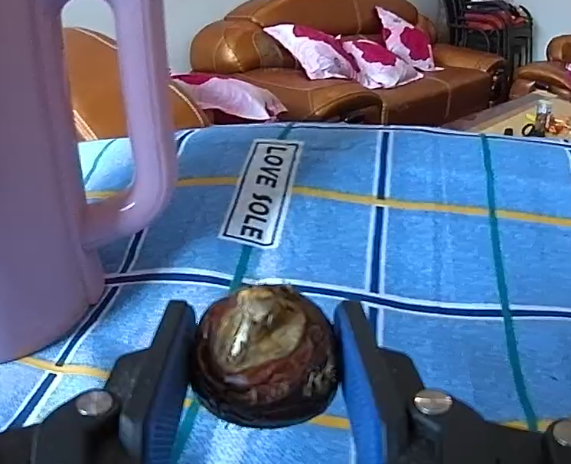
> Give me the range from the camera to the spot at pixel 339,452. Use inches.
7in
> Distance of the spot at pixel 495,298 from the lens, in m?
0.25m
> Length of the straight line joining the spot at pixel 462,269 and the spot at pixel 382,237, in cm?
5cm
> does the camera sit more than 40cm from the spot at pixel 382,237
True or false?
false
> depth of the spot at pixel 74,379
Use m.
0.21m
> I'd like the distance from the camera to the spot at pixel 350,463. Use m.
0.18m
